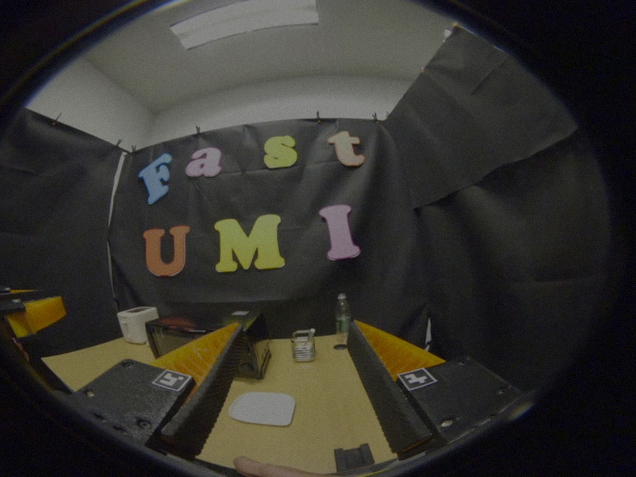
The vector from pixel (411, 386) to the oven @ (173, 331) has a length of 62.4 cm.
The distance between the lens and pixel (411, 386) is 6.4 cm.
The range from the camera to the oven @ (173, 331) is 44.2 cm.
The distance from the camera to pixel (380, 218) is 108.9 cm.
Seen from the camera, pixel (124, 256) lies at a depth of 92.5 cm.
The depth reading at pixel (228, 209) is 109.7 cm.
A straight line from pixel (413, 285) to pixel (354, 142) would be 101.5 cm long.
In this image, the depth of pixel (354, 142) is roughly 122.6 cm.
